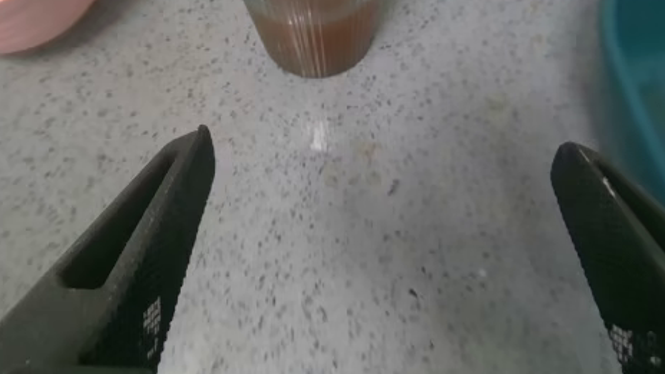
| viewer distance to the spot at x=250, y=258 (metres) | 0.256 |
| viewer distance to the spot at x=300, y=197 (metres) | 0.265 |
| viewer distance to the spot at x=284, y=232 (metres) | 0.260 |
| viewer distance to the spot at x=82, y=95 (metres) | 0.290 |
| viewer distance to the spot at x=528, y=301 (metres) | 0.243 |
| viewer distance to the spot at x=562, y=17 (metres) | 0.292 |
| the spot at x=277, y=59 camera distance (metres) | 0.274 |
